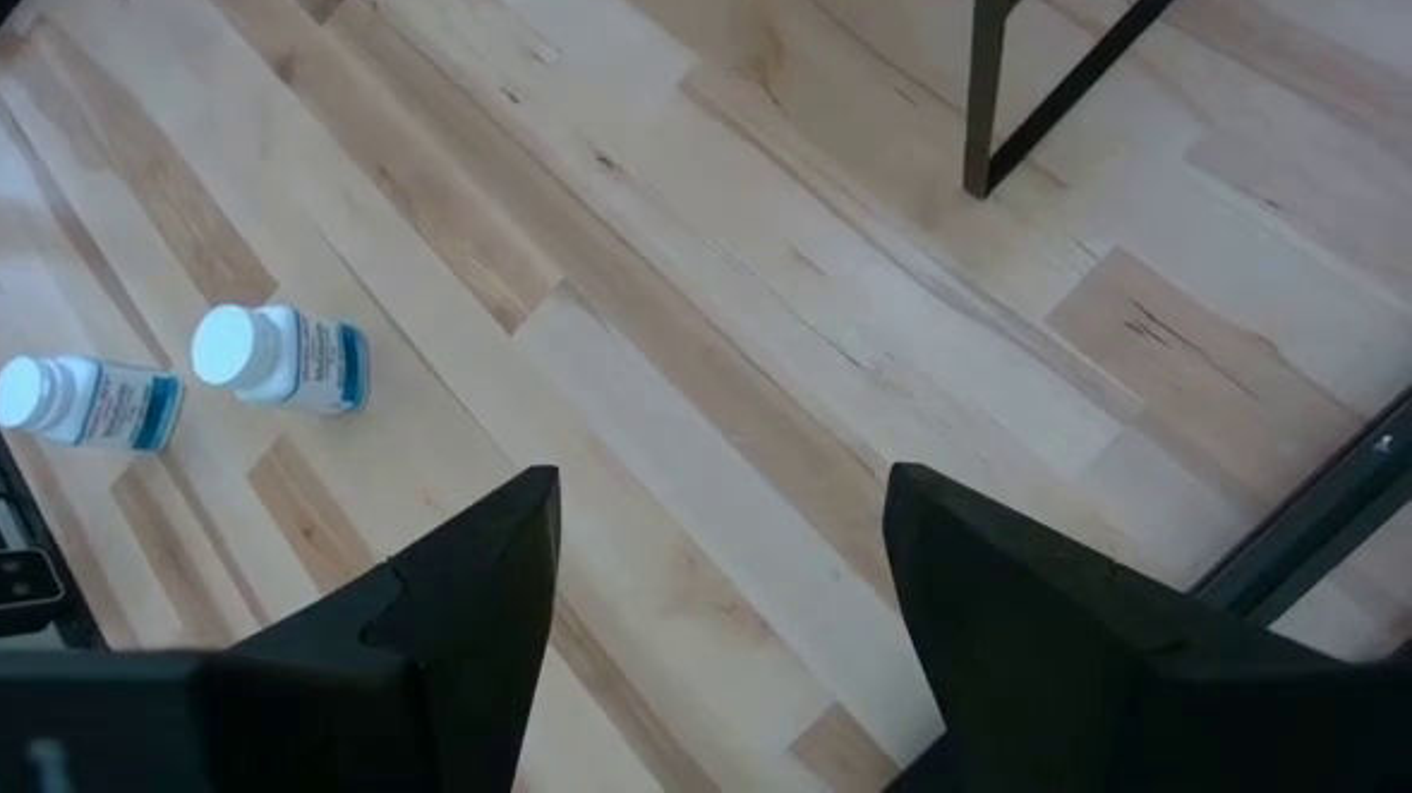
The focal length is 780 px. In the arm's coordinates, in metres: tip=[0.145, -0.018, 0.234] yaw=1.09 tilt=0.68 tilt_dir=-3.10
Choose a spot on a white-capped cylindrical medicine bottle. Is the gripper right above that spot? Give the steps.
White-capped cylindrical medicine bottle: at (286, 358)
Spot straight below the gripper: (901, 530)
Gap right in the image ≈ -0.281 m
Gap up in the image ≈ 0.083 m
Image right, in the arm's axes = (cos(yaw), sin(yaw)) = (cos(1.09), sin(1.09)) = (0.462, 0.887)
Image up, in the arm's axes = (-sin(yaw), cos(yaw)) = (-0.887, 0.462)
Move = gap right × image right + gap up × image up = -0.281 × (0.462, 0.887) + 0.083 × (-0.887, 0.462) = (-0.203, -0.211) m
Goal = tip + move = (0.145, -0.018) + (-0.203, -0.211) = (-0.058, -0.229) m
Distance to move = √((-0.203)² + (-0.211)²) = 0.293 m
Lined up (within 0.02 m)? 0.293 ≥ 0.02, so no
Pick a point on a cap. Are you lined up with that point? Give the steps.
Cap: at (238, 339)
Spot straight below the gripper: (901, 530)
Gap right in the image ≈ -0.290 m
Gap up in the image ≈ 0.088 m
Image right, in the arm's axes = (cos(yaw), sin(yaw)) = (cos(1.09), sin(1.09)) = (0.462, 0.887)
Image up, in the arm's axes = (-sin(yaw), cos(yaw)) = (-0.887, 0.462)
Move = gap right × image right + gap up × image up = -0.290 × (0.462, 0.887) + 0.088 × (-0.887, 0.462) = (-0.212, -0.217) m
Goal = tip + move = (0.145, -0.018) + (-0.212, -0.217) = (-0.067, -0.235) m
Distance to move = √((-0.212)² + (-0.217)²) = 0.303 m
Lined up (within 0.02 m)? 0.303 ≥ 0.02, so no
